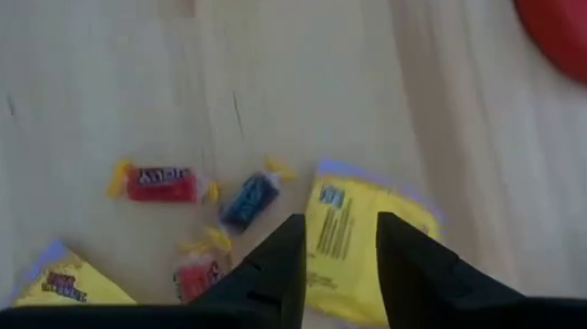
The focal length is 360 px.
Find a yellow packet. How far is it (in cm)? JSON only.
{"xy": [351, 196], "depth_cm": 18.3}
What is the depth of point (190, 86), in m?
0.18
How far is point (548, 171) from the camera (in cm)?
22.4
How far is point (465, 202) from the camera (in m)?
0.21
